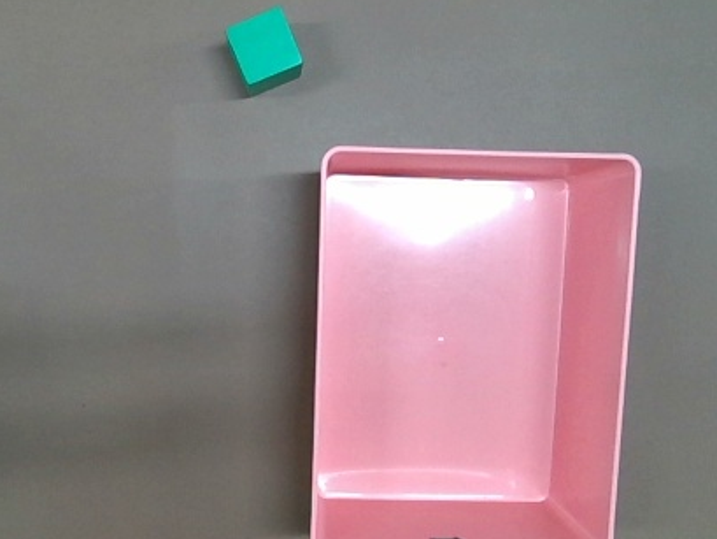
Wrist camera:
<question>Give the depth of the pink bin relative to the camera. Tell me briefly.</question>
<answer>The camera is 61.8 centimeters from the pink bin.</answer>
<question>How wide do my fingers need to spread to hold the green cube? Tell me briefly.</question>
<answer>I'd say 4.9 centimeters.</answer>
